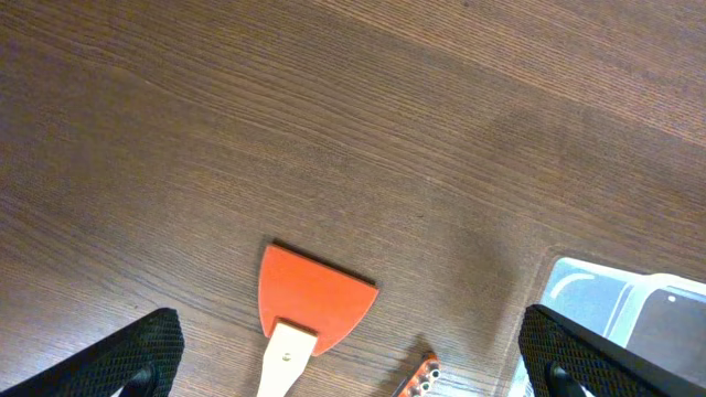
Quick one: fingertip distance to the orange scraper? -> 20.5 centimetres
